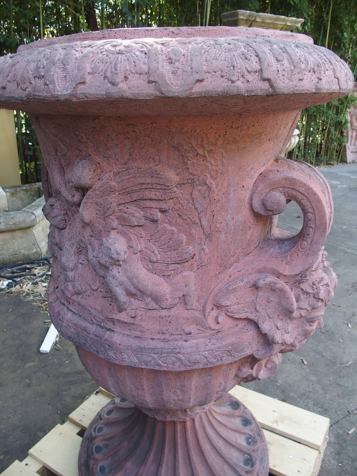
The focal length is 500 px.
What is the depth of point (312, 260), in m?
0.944
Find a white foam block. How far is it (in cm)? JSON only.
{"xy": [49, 340], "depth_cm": 182.5}
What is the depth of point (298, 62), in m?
0.775
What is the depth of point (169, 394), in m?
1.002
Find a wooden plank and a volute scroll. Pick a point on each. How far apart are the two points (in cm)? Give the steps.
Wooden plank: pixel (284, 418), depth ~ 134.7 cm
Volute scroll: pixel (310, 207), depth ~ 92.1 cm
Gap across the image ~ 54.5 cm
Depth gap = 134.7 - 92.1 = 42.6 cm
Straight-line distance = sqrt(gap across the image**2 + depth gap**2) = sqrt(54.5**2 + 42.6**2) = 69.2 cm
